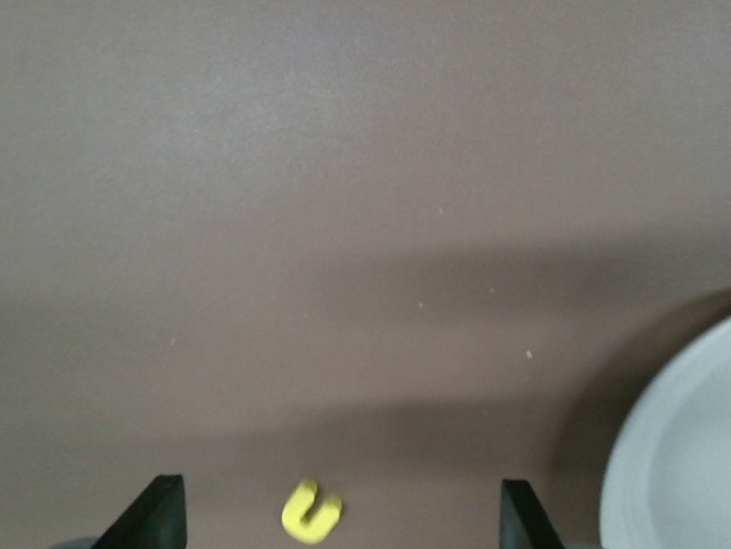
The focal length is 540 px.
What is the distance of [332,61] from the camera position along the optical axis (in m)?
0.222

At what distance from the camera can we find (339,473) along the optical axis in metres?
0.250

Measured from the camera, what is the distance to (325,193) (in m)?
0.230

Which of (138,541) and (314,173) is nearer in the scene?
(138,541)

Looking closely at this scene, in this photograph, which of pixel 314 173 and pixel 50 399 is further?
pixel 50 399

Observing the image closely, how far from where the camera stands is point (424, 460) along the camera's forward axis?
245 mm

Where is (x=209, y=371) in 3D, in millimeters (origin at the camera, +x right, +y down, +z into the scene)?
(-71, 45, 247)

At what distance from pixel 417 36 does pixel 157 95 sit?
11.0 centimetres

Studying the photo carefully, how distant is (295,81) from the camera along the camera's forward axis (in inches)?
8.82

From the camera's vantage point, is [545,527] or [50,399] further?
[50,399]

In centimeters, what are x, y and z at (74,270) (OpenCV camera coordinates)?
(-13.1, -0.2, 24.5)

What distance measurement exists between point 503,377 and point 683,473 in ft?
0.299

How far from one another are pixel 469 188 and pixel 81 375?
197 mm

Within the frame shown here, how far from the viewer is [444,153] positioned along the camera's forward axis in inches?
8.80

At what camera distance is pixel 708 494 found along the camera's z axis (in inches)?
9.10

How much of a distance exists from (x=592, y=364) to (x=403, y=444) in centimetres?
9.2

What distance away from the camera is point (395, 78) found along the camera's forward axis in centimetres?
22.1
